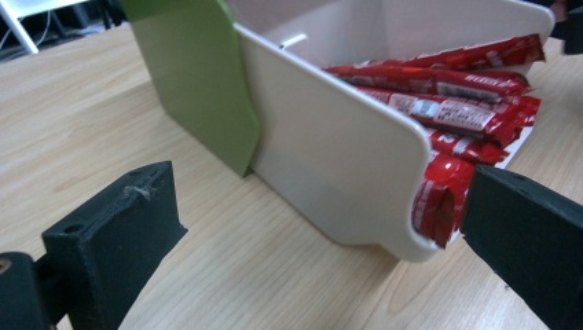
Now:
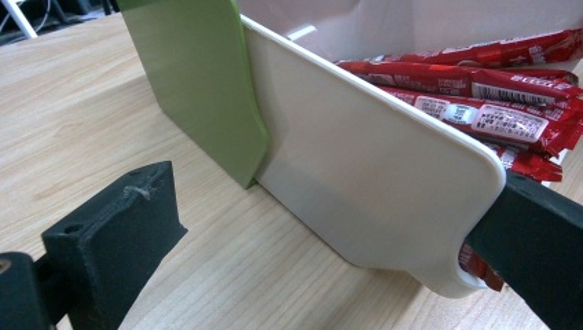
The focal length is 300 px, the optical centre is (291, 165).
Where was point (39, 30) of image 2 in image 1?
[39, 45]
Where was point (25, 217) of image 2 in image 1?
[47, 207]
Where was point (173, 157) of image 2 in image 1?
[177, 152]
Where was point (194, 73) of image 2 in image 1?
[195, 75]
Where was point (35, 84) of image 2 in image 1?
[48, 92]
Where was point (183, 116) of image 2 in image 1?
[185, 115]
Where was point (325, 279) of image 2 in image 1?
[313, 251]
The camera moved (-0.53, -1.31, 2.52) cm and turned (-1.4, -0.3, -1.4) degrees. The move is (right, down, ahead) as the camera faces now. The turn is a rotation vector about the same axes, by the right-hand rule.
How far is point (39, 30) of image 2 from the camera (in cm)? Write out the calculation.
Match in image 1: (39, 45)
Lens distortion: small
With the camera's turn undone = (39, 45) rotated by (1.4, 0.3, 1.4) degrees = (42, 31)
Parallax in x = 42 - 39 = 3 px, too small to triangulate
Depth by eye ≈ 160.0 cm
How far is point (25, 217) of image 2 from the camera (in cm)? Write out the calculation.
Match in image 1: (47, 207)
Lens distortion: small
With the camera's turn undone = (47, 207) rotated by (1.4, 0.3, 1.4) degrees = (49, 193)
Parallax in x = 49 - 25 = 24 px
Pixels from centre = 49 - 291 = -242 px
Depth = (focal length · move right - pixels from centre · move ahead) / parallax = (300 · (-0.53) - (-242) · 2.52) / 24 = (-159 - (-609.84)) / 24 = 450.84 / 24 = 18.8 cm
